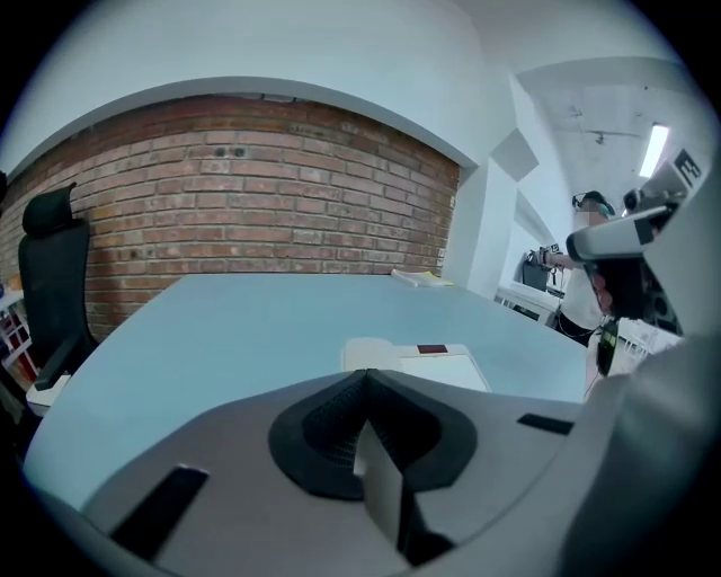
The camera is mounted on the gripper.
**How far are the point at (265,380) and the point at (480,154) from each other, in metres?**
1.216

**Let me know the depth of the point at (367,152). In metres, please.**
0.600

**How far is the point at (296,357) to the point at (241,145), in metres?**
0.703

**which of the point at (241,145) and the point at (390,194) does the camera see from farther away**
point at (390,194)

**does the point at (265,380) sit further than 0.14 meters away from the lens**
Yes

